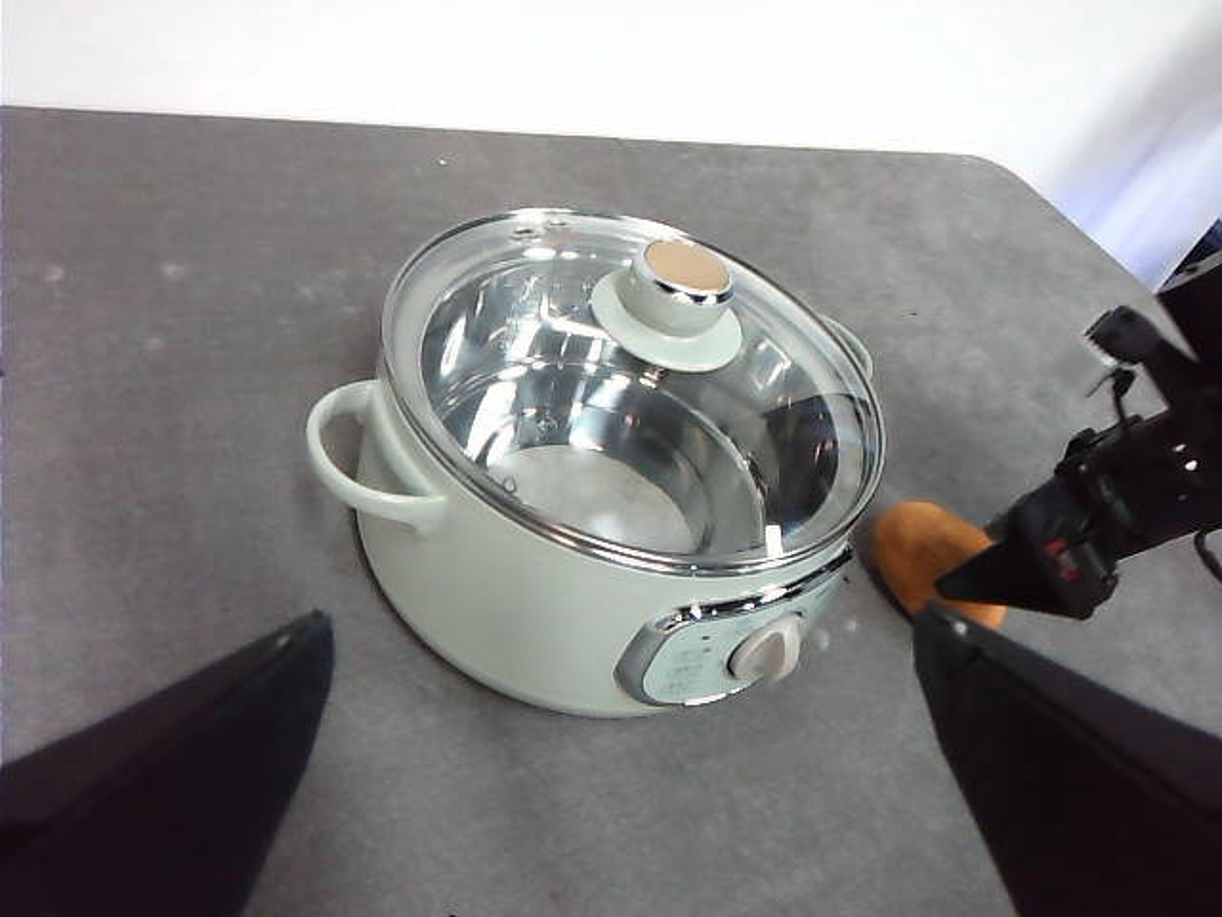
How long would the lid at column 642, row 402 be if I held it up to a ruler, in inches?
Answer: My estimate is 9.2in.
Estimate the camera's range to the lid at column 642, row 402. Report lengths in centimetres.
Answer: I'd say 50.9cm.
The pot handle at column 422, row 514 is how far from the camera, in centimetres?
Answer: Roughly 34.0cm.
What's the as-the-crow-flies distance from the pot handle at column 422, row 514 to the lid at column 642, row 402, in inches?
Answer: ~7.8in
